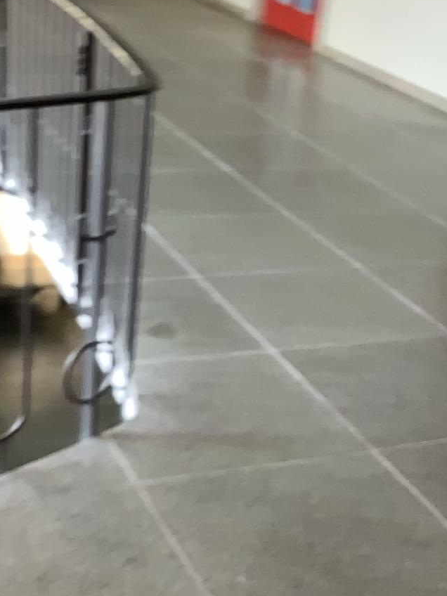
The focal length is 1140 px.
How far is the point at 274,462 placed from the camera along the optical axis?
9.82ft

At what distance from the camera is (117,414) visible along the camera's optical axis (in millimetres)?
3156

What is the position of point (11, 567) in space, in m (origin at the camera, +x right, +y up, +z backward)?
(-0.46, -0.58, -2.46)

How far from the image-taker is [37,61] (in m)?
4.42

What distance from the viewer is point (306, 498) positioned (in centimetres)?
283

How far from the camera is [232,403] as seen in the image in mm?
3289

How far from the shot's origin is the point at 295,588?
8.10ft

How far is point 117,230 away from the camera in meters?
3.07

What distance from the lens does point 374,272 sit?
4455 mm

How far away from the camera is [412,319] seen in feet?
13.2
